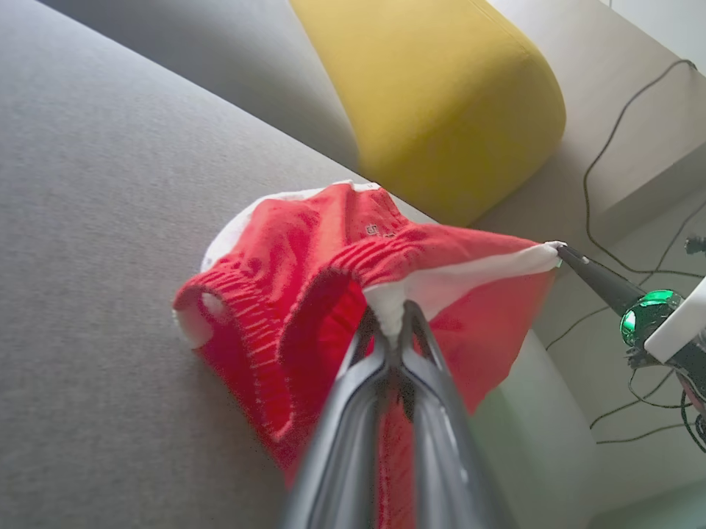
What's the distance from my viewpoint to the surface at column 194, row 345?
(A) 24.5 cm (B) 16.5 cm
B
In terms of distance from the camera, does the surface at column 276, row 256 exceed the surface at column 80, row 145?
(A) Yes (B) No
B
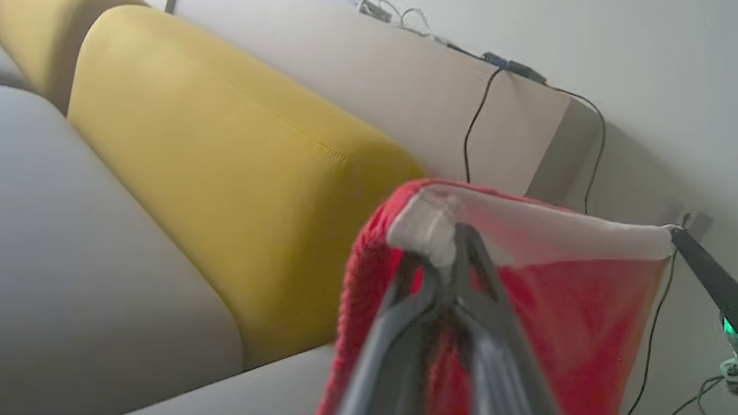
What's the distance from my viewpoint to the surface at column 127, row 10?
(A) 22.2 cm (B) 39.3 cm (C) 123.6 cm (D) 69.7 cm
C
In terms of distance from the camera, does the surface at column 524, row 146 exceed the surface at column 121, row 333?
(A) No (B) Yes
B
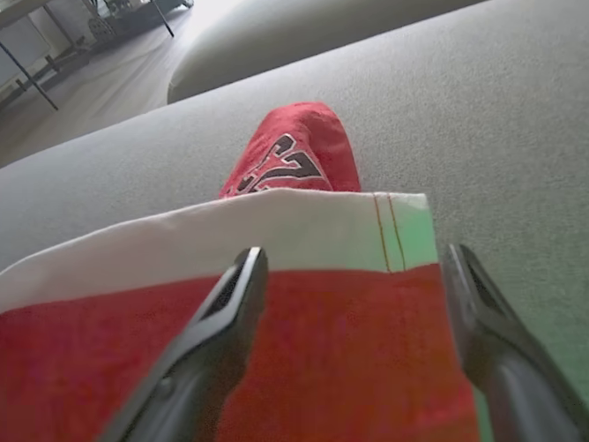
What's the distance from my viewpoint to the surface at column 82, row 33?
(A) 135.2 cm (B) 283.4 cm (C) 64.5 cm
B
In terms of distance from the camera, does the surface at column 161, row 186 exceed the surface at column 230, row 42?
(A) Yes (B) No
B
